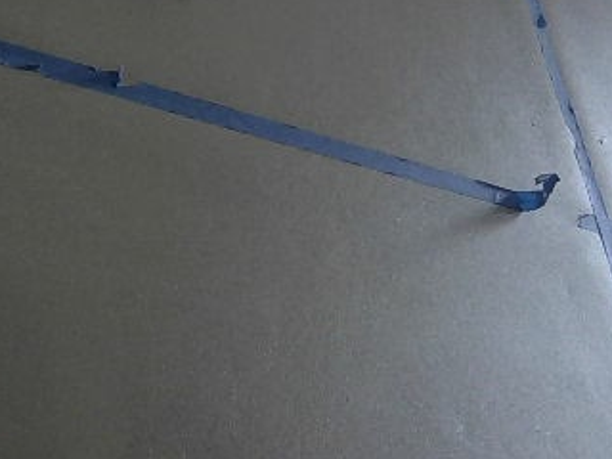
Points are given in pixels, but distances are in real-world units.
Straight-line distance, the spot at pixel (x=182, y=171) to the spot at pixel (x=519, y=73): 24.2 cm.
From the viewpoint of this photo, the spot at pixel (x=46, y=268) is 26.5 cm away.
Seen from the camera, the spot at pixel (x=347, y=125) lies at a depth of 37.8 cm.
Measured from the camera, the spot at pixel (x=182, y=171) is 31.3 cm away.
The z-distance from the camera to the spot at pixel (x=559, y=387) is 38.0 cm.
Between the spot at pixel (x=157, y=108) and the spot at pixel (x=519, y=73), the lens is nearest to the spot at pixel (x=157, y=108).
